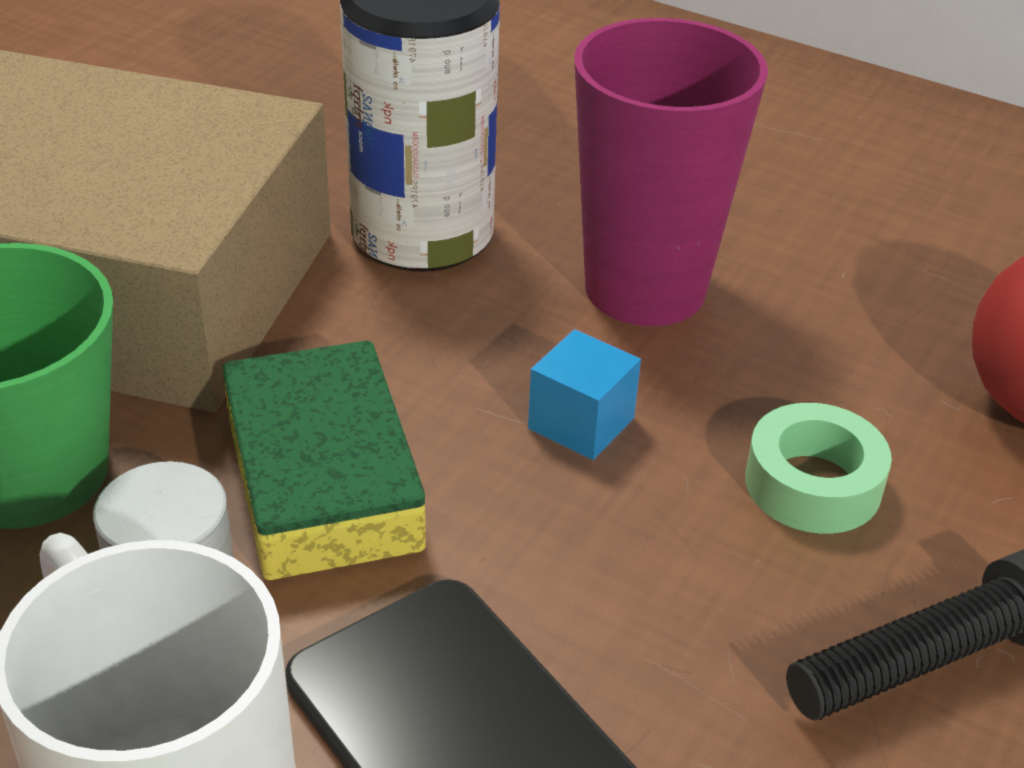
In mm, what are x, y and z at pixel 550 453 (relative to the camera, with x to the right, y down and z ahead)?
(15, 27, 568)

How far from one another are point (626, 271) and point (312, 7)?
1.111 ft

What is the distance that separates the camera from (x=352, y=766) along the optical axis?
17.66 inches

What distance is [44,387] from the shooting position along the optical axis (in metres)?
0.482

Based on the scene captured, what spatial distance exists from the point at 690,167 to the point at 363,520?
191 mm

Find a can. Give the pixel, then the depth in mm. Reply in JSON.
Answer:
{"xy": [421, 128], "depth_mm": 604}

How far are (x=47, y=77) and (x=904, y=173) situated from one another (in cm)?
41.4

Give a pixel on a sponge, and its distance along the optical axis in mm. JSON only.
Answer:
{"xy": [323, 460], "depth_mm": 519}

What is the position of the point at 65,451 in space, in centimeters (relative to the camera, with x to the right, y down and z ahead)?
(-15.7, 2.4, 51.1)

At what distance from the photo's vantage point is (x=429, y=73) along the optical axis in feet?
1.930

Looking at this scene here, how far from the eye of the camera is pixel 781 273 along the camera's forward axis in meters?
0.665

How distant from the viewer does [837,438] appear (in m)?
0.562

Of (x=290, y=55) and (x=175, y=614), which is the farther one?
(x=290, y=55)

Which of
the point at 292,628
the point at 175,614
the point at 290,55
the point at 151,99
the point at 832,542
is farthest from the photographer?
the point at 290,55

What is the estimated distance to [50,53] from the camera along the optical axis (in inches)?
31.51

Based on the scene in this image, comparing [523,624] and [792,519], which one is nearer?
[523,624]

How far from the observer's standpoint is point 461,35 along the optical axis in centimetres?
58.3

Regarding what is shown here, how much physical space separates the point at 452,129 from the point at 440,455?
0.141 m

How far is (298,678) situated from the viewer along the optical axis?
0.472 meters
